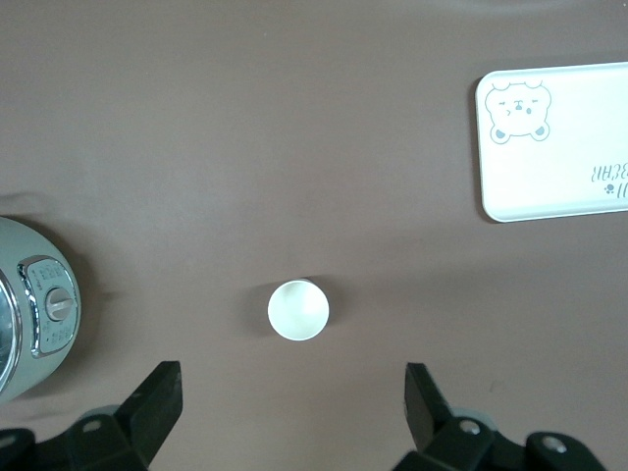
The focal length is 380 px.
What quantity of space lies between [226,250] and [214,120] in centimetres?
18.7

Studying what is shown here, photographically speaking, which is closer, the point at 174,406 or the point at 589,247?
the point at 174,406

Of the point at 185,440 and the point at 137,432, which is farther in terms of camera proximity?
the point at 185,440

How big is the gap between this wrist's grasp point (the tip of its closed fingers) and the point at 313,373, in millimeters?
429

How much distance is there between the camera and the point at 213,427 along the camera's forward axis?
1.858ft

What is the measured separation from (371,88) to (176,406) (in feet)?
1.68

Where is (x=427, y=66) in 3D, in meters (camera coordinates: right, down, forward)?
(0.162, -0.255, 0.555)

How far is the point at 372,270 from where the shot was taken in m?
0.57

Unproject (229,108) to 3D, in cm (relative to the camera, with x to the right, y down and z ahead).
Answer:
(-12.6, -18.8, 54.1)

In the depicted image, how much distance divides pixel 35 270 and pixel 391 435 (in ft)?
1.77

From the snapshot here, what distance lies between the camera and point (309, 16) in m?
0.54

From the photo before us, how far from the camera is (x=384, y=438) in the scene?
58.3cm

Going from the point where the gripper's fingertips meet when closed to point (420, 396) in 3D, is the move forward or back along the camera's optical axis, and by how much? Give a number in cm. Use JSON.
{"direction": "back", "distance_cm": 3.9}

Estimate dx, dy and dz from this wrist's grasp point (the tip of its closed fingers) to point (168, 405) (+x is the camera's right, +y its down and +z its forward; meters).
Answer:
(-0.045, 0.000, -0.024)

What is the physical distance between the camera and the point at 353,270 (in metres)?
0.57

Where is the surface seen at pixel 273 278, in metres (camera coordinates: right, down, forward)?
(-0.064, 0.056, 0.559)

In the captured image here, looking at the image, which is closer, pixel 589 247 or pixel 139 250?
pixel 139 250

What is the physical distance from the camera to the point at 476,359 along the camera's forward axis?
0.58 metres

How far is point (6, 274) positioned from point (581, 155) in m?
0.78

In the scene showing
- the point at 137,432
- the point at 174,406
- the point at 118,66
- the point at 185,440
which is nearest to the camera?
the point at 137,432

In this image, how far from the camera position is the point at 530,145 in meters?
0.57

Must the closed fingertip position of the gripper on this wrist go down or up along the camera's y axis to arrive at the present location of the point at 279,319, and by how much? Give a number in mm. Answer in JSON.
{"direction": "down", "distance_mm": 44}

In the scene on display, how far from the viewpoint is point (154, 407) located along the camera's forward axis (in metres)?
0.13

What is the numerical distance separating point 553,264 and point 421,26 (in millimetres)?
411

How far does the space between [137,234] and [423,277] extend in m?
0.42

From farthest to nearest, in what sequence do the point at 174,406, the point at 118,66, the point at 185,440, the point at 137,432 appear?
the point at 185,440, the point at 118,66, the point at 174,406, the point at 137,432

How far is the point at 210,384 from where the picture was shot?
0.56 meters
